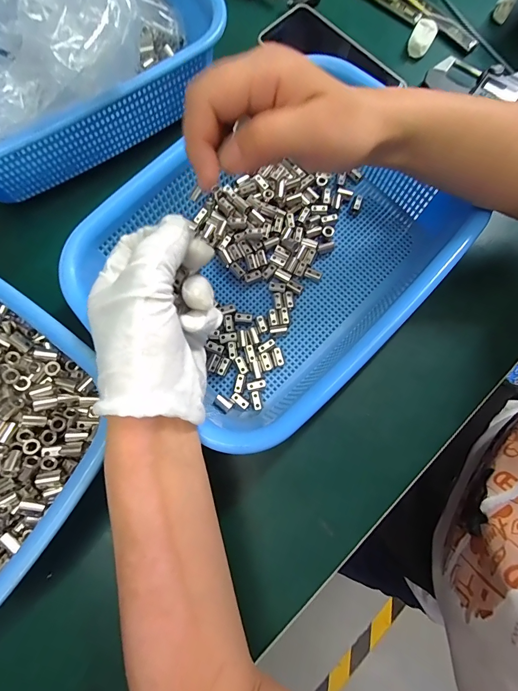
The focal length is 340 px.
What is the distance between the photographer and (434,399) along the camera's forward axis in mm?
280

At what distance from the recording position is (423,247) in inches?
11.59

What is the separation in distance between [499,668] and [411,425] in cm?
14.4

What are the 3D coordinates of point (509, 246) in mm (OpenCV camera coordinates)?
(235, -92, 321)

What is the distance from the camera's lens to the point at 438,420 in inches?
10.90

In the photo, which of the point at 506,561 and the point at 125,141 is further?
the point at 125,141

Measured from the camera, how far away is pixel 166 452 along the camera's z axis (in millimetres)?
175

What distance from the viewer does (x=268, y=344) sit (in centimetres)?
28.2

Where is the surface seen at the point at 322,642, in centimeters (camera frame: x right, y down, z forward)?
(17.5, 81.5, 94.0)

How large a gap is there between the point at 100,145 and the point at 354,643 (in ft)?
4.07

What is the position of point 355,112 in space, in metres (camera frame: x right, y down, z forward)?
(0.048, -0.117, 0.172)

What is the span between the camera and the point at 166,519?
17.5cm

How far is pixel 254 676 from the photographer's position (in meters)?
0.20

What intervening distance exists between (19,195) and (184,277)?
226 mm

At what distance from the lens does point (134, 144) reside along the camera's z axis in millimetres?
332

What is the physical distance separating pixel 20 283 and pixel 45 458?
0.18m

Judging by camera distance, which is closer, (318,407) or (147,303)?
(147,303)

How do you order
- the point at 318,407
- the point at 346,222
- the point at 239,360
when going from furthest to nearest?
1. the point at 346,222
2. the point at 239,360
3. the point at 318,407

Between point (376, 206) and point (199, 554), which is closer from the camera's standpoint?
point (199, 554)

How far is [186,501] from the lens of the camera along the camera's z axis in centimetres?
18.2

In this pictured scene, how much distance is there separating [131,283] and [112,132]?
22.9 cm

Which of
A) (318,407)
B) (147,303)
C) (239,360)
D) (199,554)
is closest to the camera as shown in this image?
(147,303)

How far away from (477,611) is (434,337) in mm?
194
